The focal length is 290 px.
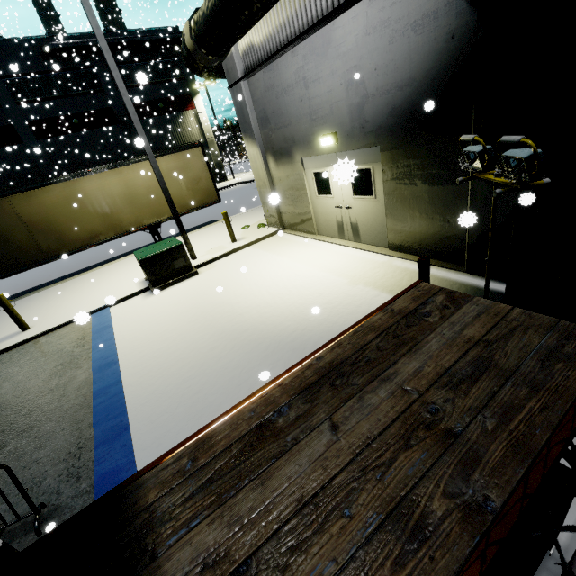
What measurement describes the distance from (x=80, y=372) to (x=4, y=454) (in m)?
1.73

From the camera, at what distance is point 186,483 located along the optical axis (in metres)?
1.18

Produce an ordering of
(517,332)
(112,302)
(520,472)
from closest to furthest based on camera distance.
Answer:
(520,472) < (517,332) < (112,302)

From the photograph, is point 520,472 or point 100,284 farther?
point 100,284

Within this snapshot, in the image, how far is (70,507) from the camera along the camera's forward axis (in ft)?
11.3

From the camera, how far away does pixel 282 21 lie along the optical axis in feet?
22.9

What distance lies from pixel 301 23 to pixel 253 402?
27.5 feet

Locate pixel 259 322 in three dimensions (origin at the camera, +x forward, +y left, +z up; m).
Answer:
(6.00, 0.59, -0.72)

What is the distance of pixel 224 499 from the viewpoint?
1088 millimetres

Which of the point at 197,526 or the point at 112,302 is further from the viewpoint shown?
the point at 112,302

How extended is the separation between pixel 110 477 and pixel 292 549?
3.89m

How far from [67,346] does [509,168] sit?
8.99 metres

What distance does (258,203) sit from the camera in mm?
18391

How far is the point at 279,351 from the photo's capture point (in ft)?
16.5

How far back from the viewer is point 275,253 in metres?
9.39

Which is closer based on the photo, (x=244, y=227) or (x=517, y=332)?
(x=517, y=332)

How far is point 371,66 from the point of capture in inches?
224

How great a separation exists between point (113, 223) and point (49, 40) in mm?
25009

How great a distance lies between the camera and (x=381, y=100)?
5.83 m

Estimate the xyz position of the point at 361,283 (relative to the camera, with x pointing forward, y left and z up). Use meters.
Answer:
(6.36, -1.62, 0.09)

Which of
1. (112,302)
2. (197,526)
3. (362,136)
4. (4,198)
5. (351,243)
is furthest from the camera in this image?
(4,198)

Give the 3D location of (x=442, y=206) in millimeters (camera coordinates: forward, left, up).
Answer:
(5773, -3094, 1633)

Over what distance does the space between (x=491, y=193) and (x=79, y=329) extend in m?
9.87
